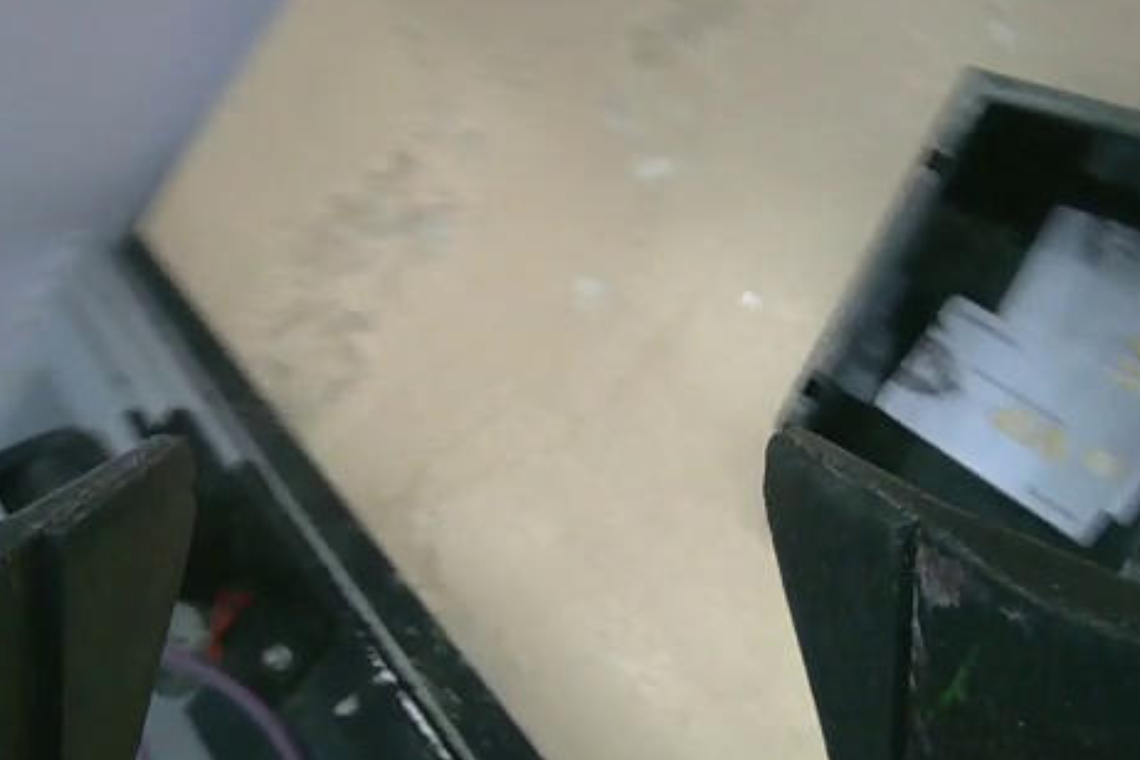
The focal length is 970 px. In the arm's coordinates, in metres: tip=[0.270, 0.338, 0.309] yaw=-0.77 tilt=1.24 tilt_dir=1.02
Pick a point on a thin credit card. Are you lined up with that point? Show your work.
Thin credit card: pixel (1035, 418)
Spot straight below the gripper: (884, 552)
Gap right in the image ≈ 0.062 m
Gap up in the image ≈ 0.046 m
Image right, in the arm's axes = (cos(yaw), sin(yaw)) = (cos(-0.77), sin(-0.77)) = (0.718, -0.696)
Image up, in the arm's axes = (-sin(yaw), cos(yaw)) = (0.696, 0.718)
Move = gap right × image right + gap up × image up = 0.062 × (0.718, -0.696) + 0.046 × (0.696, 0.718) = (0.077, -0.010) m
Target = tip + move = (0.270, 0.338) + (0.077, -0.010) = (0.347, 0.328) m
Distance to move = √(0.077² + (-0.010)²) = 0.078 m
Lined up (within 0.02 m)? 0.078 ≥ 0.02, so no
